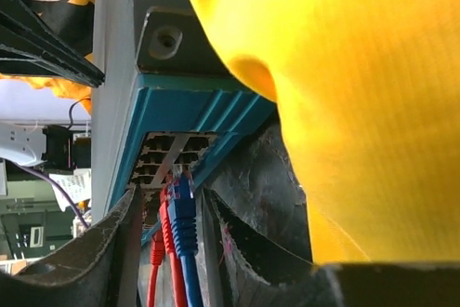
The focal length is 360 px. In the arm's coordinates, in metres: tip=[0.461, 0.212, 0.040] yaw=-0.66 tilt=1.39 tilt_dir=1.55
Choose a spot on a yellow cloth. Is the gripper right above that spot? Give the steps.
Yellow cloth: at (344, 20)
Going straight down, the gripper lands at: (181, 197)
Error right in the picture: about 0.099 m
Error up in the picture: about 0.035 m
Picture right, in the arm's axes = (cos(yaw), sin(yaw)) = (cos(-0.66), sin(-0.66)) = (0.790, -0.613)
Picture up, in the arm's axes = (-sin(yaw), cos(yaw)) = (0.613, 0.790)
Move = error right * picture right + error up * picture up = 0.099 * (0.790, -0.613) + 0.035 * (0.613, 0.790) = (0.100, -0.033) m
Target = tip + move = (0.461, 0.212) + (0.100, -0.033) = (0.561, 0.179) m
Length of the move = sqrt(0.100^2 + (-0.033)^2) = 0.105 m
Lined up (within 0.02 m)? 0.105 >= 0.02, so no
